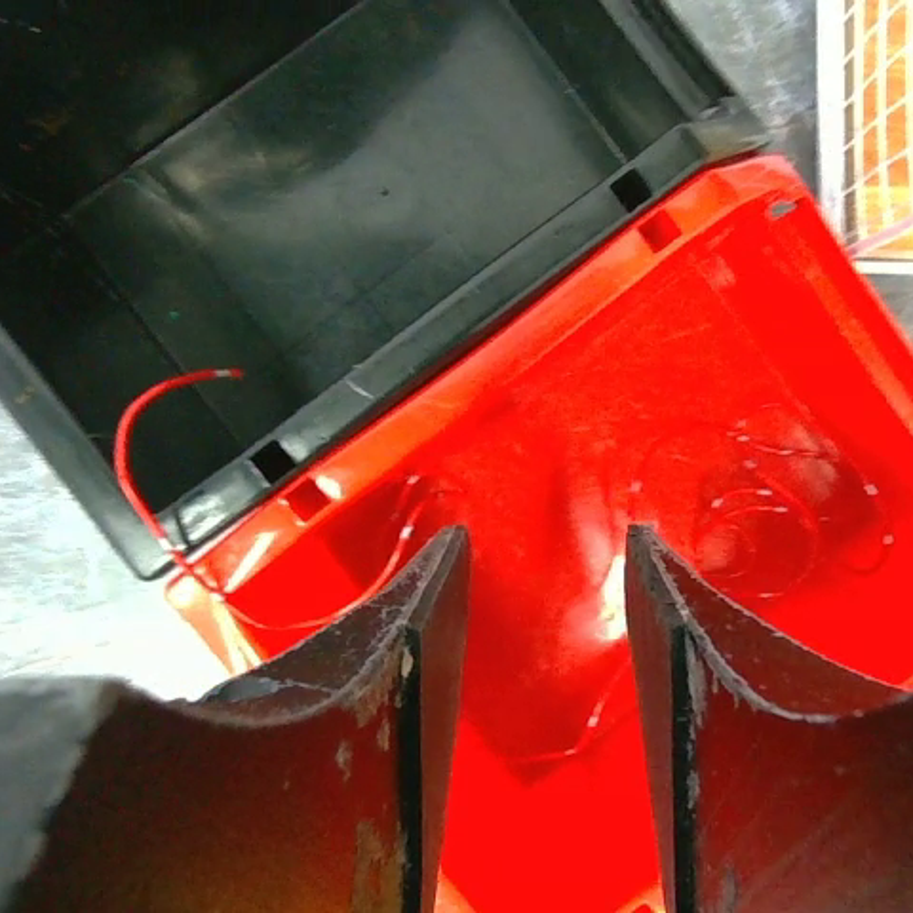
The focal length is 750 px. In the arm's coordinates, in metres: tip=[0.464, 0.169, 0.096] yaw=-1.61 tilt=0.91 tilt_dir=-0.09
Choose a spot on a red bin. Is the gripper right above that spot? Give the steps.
Red bin: at (864, 381)
Going straight down, the gripper lands at: (529, 524)
Error right in the image ~ 0.086 m
Error up in the image ~ 0.038 m
Image right, in the arm's axes = (cos(yaw), sin(yaw)) = (cos(-1.61), sin(-1.61)) = (-0.039, -0.999)
Image up, in the arm's axes = (-sin(yaw), cos(yaw)) = (0.999, -0.039)
Move = error right * image right + error up * image up = 0.086 * (-0.039, -0.999) + 0.038 * (0.999, -0.039) = (0.035, -0.087) m
New position = tip + move = (0.464, 0.169) + (0.035, -0.087) = (0.499, 0.082) m
Length of the move = sqrt(0.035**2 + (-0.087)**2) = 0.094 m
Lined up (within 0.02 m)? 0.094 >= 0.02, so no
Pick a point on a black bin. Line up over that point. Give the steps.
Black bin: at (331, 191)
Going straight down, the gripper lands at: (529, 524)
Error right in the image ~ -0.058 m
Error up in the image ~ 0.099 m
Image right, in the arm's axes = (cos(yaw), sin(yaw)) = (cos(-1.61), sin(-1.61)) = (-0.039, -0.999)
Image up, in the arm's axes = (-sin(yaw), cos(yaw)) = (0.999, -0.039)
Move = error right * image right + error up * image up = -0.058 * (-0.039, -0.999) + 0.099 * (0.999, -0.039) = (0.101, 0.054) m
New position = tip + move = (0.464, 0.169) + (0.101, 0.054) = (0.565, 0.223) m
Length of the move = sqrt(0.101**2 + 0.054**2) = 0.115 m
Lined up already (within 0.02 m)? 0.115 >= 0.02, so no
